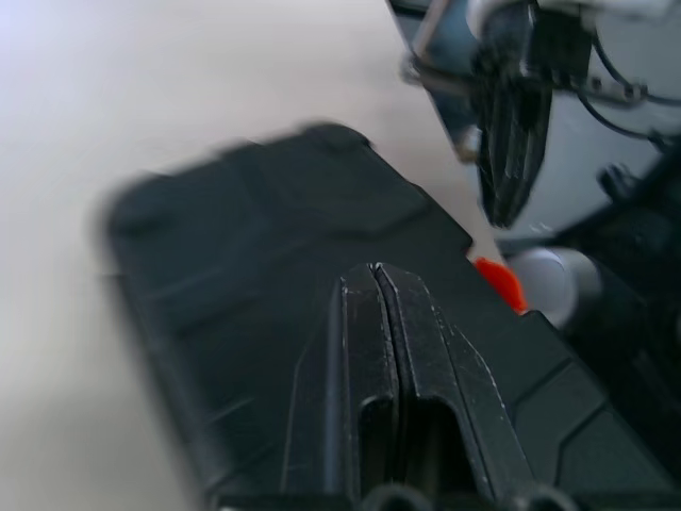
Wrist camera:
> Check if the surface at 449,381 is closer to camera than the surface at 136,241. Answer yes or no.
yes
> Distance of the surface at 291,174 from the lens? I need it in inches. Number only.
8.2
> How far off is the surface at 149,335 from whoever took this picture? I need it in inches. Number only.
5.9
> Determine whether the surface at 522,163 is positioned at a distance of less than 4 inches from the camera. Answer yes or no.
no
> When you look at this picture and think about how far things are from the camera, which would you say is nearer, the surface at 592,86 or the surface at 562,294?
surface at 592,86
